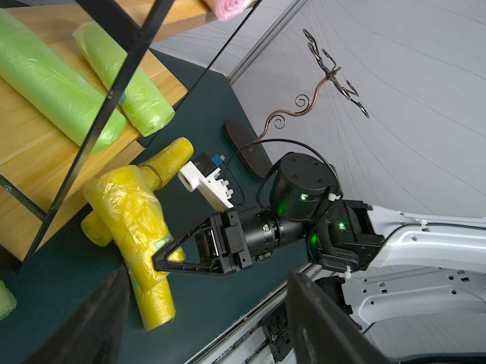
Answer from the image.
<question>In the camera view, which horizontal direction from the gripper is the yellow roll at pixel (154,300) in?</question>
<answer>left</answer>
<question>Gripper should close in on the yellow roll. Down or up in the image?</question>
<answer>down</answer>
